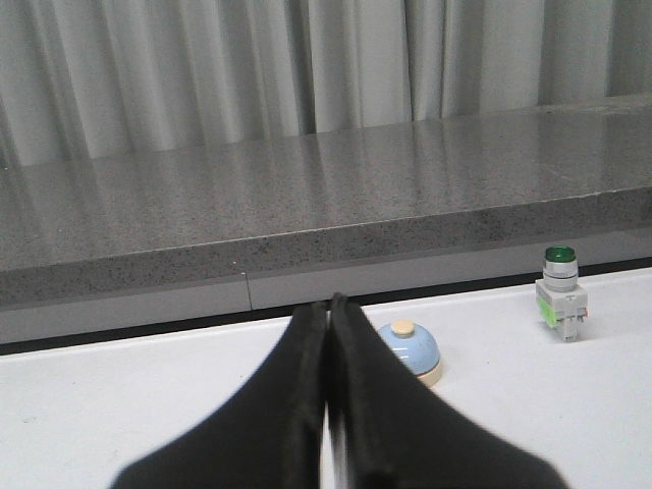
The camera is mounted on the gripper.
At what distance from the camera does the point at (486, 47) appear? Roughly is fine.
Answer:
113cm.
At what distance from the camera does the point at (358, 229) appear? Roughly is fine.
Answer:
51cm.
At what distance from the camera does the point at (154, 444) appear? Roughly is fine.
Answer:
39cm.
